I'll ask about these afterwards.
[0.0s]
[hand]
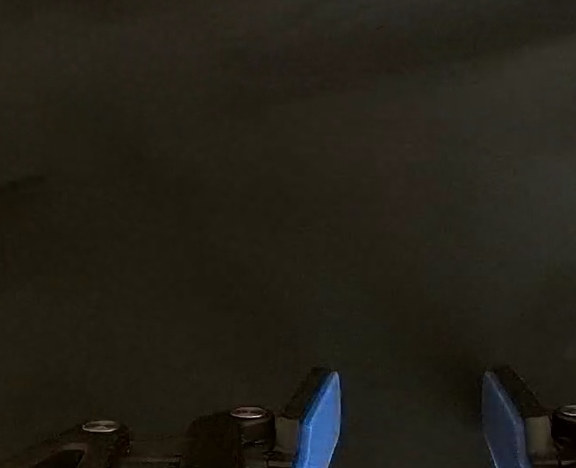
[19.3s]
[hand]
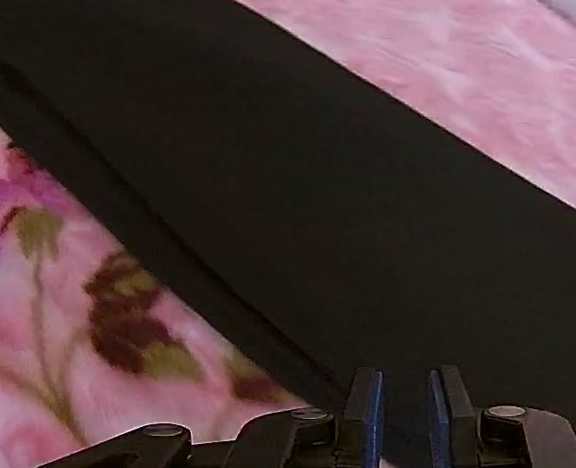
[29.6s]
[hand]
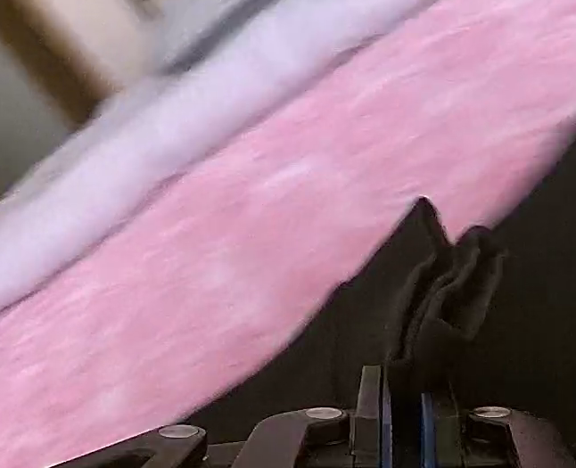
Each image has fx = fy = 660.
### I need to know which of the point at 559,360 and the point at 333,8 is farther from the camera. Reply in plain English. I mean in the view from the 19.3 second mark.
It's the point at 333,8.

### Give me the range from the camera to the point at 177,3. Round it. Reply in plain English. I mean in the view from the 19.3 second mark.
38 centimeters, roughly.

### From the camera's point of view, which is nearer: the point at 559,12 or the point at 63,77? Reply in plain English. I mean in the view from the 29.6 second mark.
Going with the point at 559,12.

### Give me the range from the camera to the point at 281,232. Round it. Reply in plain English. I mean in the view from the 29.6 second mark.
Somewhere near 46 centimeters.

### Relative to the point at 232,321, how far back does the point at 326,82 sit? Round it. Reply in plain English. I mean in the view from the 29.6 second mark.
Approximately 28 centimeters.

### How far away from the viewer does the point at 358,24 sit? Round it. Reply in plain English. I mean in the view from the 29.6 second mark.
I'd estimate 76 centimeters.

